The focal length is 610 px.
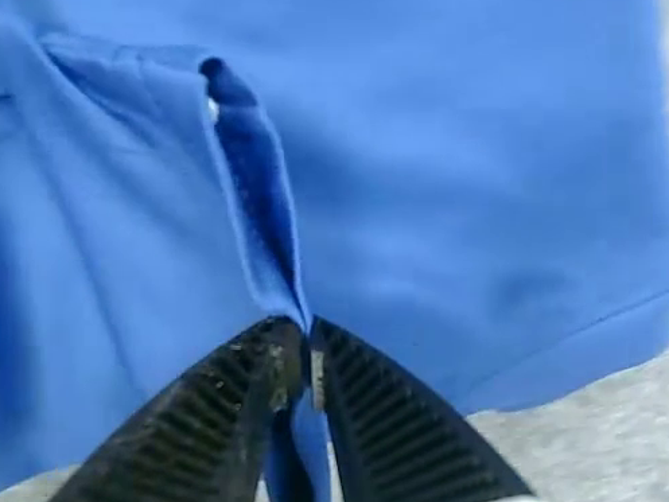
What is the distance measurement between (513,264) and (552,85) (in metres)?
0.049

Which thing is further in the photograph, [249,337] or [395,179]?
[395,179]

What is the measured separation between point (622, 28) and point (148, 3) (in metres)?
0.117

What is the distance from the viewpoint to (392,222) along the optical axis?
162 mm

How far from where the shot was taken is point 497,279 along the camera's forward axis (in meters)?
0.172

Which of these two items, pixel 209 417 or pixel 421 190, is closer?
pixel 209 417

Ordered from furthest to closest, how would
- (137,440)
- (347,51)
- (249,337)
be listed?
(347,51), (249,337), (137,440)

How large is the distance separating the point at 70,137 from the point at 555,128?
0.121 m

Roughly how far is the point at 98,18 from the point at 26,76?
2.1 centimetres

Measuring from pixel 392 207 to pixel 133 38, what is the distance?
0.074 m

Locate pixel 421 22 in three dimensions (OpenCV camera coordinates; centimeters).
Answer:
(2.1, -5.6, 14.9)

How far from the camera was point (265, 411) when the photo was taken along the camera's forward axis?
0.363 feet

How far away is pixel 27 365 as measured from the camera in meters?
0.162

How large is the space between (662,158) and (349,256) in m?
0.092

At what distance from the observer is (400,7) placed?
0.482 ft

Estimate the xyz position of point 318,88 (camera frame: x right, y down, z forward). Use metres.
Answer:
(-0.004, -0.039, 0.148)

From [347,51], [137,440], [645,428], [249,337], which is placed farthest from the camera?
[645,428]

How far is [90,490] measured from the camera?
8.4 centimetres

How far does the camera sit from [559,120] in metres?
0.161

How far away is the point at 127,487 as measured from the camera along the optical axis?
0.278ft

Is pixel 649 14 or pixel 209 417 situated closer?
pixel 209 417

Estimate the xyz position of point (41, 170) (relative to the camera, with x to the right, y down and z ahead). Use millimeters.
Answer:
(-70, -19, 147)

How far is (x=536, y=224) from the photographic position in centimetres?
16.9
